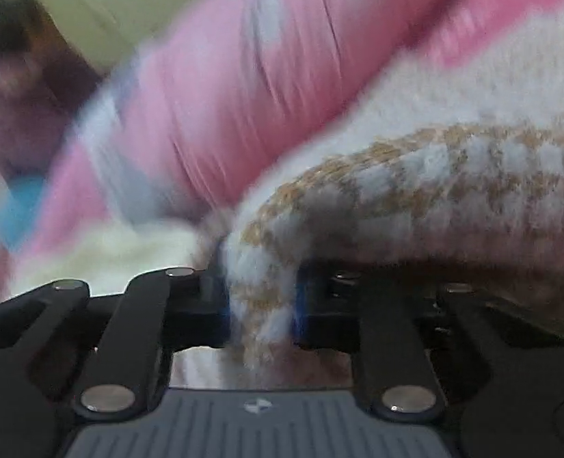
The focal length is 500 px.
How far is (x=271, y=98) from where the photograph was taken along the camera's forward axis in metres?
0.662

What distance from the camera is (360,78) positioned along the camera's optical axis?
2.193ft

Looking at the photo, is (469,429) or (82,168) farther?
(82,168)

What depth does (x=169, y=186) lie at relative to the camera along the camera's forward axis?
704mm

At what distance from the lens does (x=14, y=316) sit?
0.080 meters

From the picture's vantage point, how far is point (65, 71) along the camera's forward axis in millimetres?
1095

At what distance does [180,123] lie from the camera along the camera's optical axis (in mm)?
691

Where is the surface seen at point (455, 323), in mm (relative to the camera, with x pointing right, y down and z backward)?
(30, 17, -85)

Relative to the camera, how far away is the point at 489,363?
0.229ft

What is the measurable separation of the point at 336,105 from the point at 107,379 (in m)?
0.654

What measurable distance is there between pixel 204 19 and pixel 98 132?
244mm

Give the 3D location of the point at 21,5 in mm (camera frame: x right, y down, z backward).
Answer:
(-644, -530, -1049)

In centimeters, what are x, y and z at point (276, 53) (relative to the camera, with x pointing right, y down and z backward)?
(-0.6, -23.2, -64.9)

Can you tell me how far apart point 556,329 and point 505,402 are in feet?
0.082

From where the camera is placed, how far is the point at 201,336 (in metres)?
0.099

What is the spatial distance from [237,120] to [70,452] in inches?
25.31

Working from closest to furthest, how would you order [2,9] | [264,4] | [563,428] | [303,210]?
1. [563,428]
2. [303,210]
3. [264,4]
4. [2,9]

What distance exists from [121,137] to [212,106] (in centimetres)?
16.4

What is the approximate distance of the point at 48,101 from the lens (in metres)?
1.054

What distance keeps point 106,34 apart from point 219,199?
2.012 meters

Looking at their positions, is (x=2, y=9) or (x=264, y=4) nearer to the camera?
(x=264, y=4)

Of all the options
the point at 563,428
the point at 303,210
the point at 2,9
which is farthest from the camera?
the point at 2,9

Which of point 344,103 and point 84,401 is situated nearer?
point 84,401
